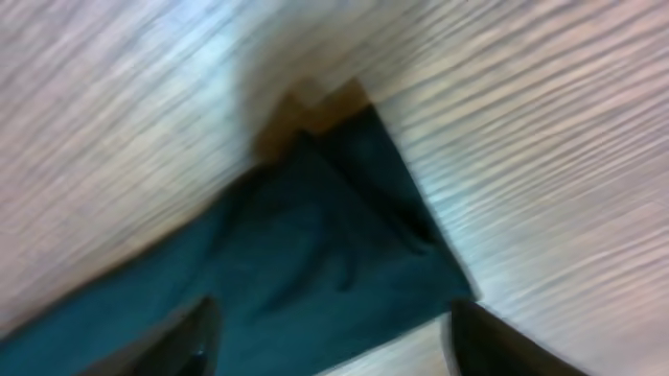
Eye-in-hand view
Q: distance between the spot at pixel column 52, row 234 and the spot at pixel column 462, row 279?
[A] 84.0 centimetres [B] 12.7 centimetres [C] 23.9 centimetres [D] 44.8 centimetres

[C]

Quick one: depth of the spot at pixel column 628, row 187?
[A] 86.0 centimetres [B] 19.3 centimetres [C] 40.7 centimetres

[B]

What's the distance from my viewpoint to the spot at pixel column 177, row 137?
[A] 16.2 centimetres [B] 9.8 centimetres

[A]

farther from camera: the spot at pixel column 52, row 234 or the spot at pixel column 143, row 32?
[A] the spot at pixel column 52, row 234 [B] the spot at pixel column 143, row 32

[A]

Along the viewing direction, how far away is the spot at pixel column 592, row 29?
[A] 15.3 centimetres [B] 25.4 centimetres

[A]

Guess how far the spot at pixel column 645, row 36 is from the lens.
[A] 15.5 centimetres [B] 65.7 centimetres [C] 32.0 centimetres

[A]

